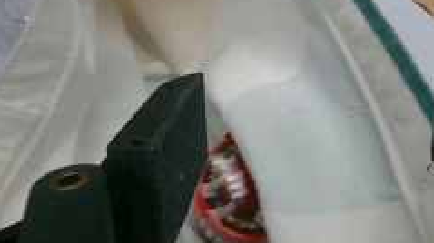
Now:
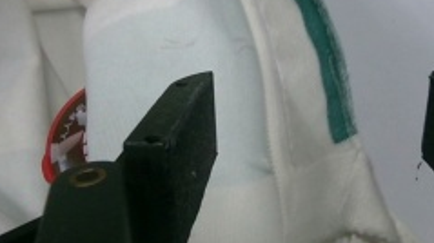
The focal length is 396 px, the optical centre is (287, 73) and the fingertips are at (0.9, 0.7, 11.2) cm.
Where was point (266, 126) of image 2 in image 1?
[390, 167]
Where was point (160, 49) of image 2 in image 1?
[287, 113]
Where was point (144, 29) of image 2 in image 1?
[269, 98]
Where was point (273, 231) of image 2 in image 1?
[409, 238]
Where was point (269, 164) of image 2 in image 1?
[397, 192]
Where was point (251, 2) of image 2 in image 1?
[367, 84]
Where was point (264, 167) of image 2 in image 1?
[390, 195]
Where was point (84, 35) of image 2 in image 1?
[220, 100]
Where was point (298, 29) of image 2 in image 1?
[411, 103]
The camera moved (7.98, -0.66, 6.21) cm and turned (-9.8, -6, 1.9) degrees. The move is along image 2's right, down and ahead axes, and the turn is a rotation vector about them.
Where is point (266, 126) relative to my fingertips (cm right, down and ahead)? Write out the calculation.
In image 1: (390, 167)
Lens distortion: small
With the camera's turn undone = (390, 167) rotated by (9.8, 6, -1.9) degrees = (435, 95)
Shift in x = 435 - 266 = 169 px
Pixels from centre = 435 - 287 = 148 px
Depth = (focal length * move right - pixels from centre * move ahead) / shift = (396 * 7.98 - 148 * 6.21) / 169 = (3160.08 - 919.08) / 169 = 2241 / 169 = 13.3 cm
Right of the camera = (x - centre x) * depth / focal length = (266 - 287) * 13.3 / 396 = -0.7 cm
Down from the camera = (y - centre y) * depth / focal length = (126 - 73) * 13.3 / 396 = 1.8 cm
From the fingertips = (right, down, depth) - fingertips = (-0.7, 1.8, 13.3) - (0.9, 0.7, 11.2) = (-1.6, 1.1, 2.1) cm
Between the fingers? no
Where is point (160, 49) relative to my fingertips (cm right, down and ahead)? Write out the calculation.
In image 1: (287, 113)
Lens distortion: small
With the camera's turn undone = (287, 113) rotated by (9.8, 6, -1.9) degrees = (329, 44)
Shift in x = 329 - 160 = 169 px
Pixels from centre = 329 - 287 = 42 px
Depth = (focal length * move right - pixels from centre * move ahead) / shift = (396 * 7.98 - 42 * 6.21) / 169 = (3160.08 - 260.82) / 169 = 2899.26 / 169 = 17.2 cm
Right of the camera = (x - centre x) * depth / focal length = (160 - 287) * 17.2 / 396 = -5.5 cm
Down from the camera = (y - centre y) * depth / focal length = (49 - 73) * 17.2 / 396 = -1.0 cm
From the fingertips = (right, down, depth) - fingertips = (-5.5, -1.0, 17.2) - (0.9, 0.7, 11.2) = (-6.4, -1.7, 6.0) cm
Between the fingers? no
